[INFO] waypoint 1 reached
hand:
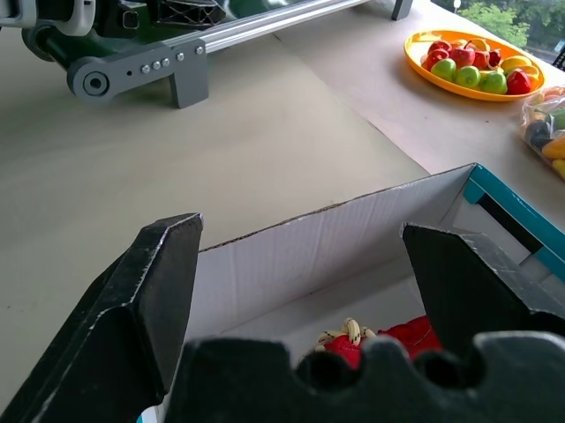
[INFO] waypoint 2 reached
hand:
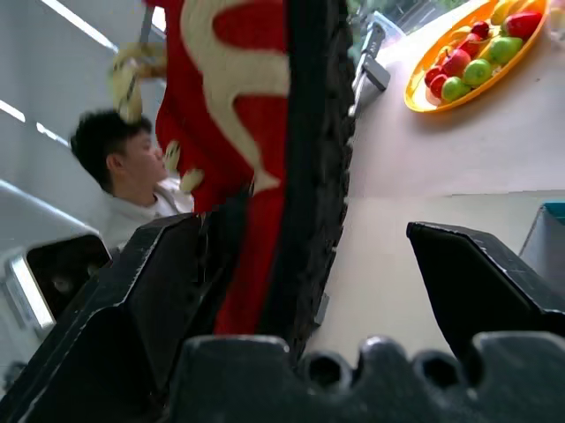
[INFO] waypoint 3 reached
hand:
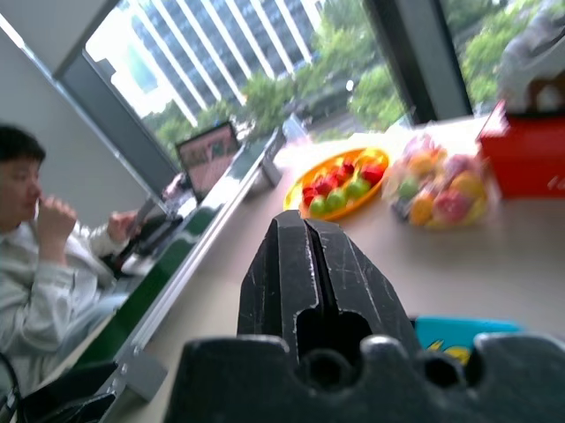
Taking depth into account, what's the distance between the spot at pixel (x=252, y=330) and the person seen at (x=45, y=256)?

0.985 meters

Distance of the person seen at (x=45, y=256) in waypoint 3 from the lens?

0.860 meters

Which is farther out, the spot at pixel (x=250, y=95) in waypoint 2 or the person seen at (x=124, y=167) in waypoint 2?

The person seen at (x=124, y=167) in waypoint 2

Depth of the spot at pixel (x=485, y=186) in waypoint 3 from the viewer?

0.365 meters

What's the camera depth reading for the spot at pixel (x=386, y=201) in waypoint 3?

0.454 meters

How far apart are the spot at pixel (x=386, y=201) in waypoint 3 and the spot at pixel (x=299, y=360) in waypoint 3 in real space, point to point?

0.413 meters

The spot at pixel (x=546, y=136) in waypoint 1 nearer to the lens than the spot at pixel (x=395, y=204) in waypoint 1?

No

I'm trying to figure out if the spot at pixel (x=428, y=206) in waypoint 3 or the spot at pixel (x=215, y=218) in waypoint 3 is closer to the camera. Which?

The spot at pixel (x=428, y=206) in waypoint 3

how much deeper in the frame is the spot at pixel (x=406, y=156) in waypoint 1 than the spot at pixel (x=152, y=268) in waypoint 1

0.297 meters

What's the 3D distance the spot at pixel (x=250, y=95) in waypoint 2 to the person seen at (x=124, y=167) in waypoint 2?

0.858 meters

